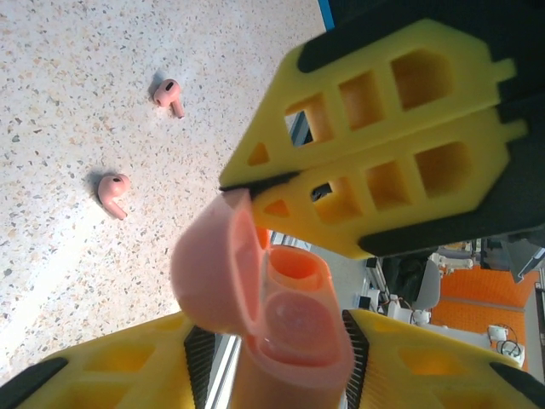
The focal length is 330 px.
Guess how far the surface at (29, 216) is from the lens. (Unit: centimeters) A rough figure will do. 18 centimeters
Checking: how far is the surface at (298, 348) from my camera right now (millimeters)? 61 millimeters
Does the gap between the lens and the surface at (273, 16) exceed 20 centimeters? yes
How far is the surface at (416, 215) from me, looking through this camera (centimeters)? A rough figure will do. 7 centimeters
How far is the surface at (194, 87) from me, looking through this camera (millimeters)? 292 millimeters
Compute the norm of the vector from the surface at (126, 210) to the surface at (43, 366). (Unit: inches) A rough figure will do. 7 inches
